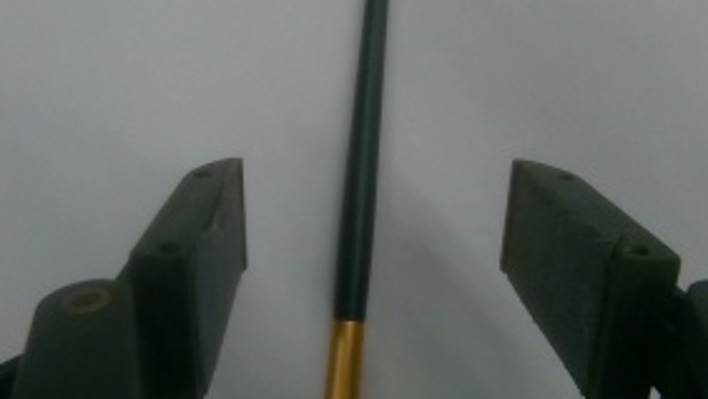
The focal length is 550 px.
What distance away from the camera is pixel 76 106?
0.436 ft

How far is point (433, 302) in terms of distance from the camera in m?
0.131

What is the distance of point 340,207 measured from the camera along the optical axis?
13.3 centimetres

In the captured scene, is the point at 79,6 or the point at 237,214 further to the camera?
the point at 79,6

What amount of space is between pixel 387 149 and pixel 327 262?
1.24 inches

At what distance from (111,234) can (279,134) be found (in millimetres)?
47

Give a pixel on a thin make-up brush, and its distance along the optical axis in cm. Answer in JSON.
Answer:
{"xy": [365, 146], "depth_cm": 13.2}

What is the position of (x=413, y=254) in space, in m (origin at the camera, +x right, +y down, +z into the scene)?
(0.014, 0.013, 0.132)

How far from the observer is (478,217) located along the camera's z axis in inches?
5.32

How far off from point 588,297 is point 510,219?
26 mm

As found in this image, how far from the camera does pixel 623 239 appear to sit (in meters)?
0.073

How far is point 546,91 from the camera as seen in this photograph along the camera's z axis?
0.142 metres

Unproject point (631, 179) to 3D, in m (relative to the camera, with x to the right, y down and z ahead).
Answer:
(0.069, -0.005, 0.139)

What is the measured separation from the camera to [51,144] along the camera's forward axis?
131 millimetres

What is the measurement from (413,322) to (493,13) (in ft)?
0.272

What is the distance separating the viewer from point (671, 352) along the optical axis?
7.0 centimetres

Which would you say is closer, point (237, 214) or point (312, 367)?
point (237, 214)
